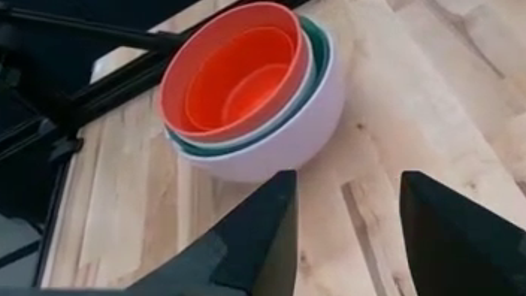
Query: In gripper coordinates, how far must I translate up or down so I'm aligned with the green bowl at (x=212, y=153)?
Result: 12.7 centimeters down
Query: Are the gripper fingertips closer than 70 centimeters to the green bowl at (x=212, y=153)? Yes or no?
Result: Yes
